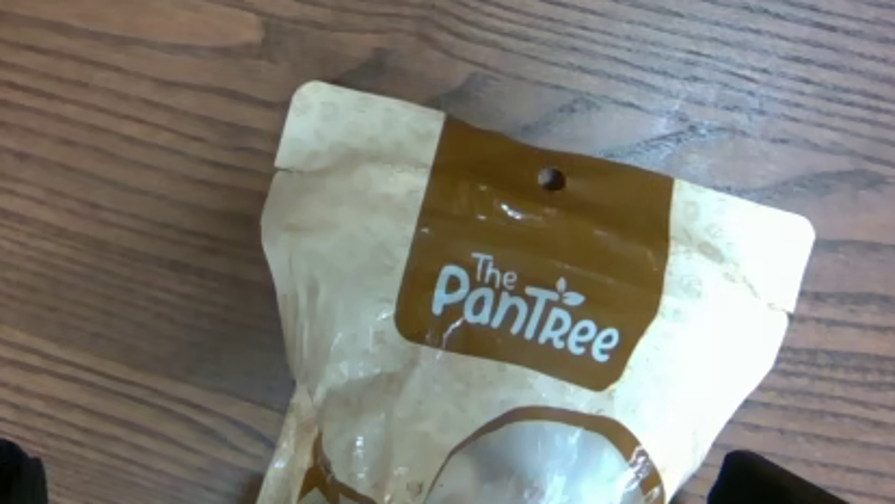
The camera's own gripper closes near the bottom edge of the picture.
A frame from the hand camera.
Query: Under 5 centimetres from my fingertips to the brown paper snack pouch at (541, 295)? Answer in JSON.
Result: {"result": false}
